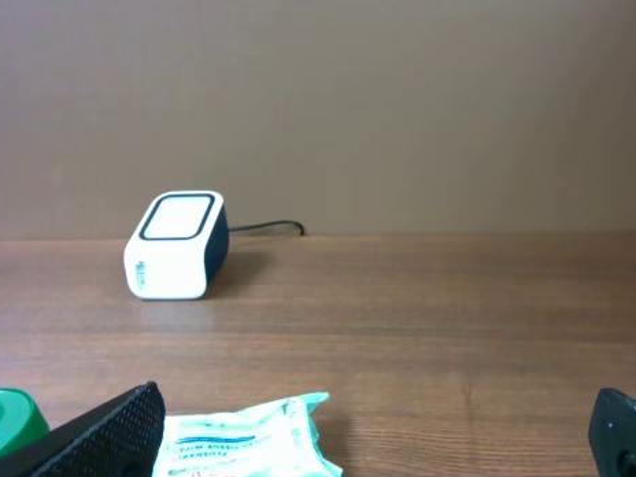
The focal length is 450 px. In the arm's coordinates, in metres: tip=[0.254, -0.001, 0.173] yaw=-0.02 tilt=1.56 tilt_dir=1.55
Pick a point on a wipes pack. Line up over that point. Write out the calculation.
Wipes pack: at (246, 451)
Where the gripper would land: below the picture
Error right in the picture ≈ -0.084 m
Error up in the picture ≈ 0.120 m
Picture right, in the arm's axes = (cos(yaw), sin(yaw)) = (cos(-0.02), sin(-0.02)) = (1.000, -0.020)
Picture up, in the arm's axes = (-sin(yaw), cos(yaw)) = (0.020, 1.000)
Move = error right × picture right + error up × picture up = -0.084 × (1.000, -0.020) + 0.120 × (0.020, 1.000) = (-0.082, 0.122) m
Goal = tip + move = (0.254, -0.001) + (-0.082, 0.122) = (0.172, 0.121) m
Length of the move = √((-0.082)² + 0.122²) = 0.147 m
Lined up before moving (within 0.02 m)? 0.147 ≥ 0.02, so no
